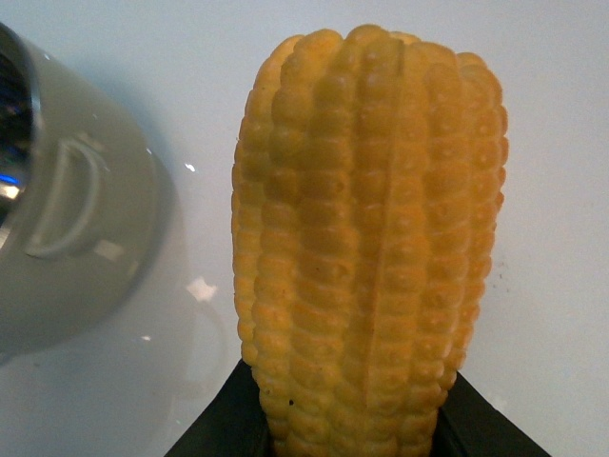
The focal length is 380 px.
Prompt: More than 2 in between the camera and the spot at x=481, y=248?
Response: yes

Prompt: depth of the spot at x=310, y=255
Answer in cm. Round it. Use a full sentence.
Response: The spot at x=310, y=255 has a depth from the camera of 6 cm.

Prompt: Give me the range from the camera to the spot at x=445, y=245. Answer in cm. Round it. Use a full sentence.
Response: Seen from the camera, the spot at x=445, y=245 lies at a depth of 6 cm.

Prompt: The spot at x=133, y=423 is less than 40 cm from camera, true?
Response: yes

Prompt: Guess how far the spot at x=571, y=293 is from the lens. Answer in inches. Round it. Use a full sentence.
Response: Looking through the camera, the spot at x=571, y=293 is about 11 in away.

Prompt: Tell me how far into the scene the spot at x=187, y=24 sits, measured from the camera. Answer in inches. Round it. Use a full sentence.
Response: The camera sees the spot at x=187, y=24 at a depth of 16 in.

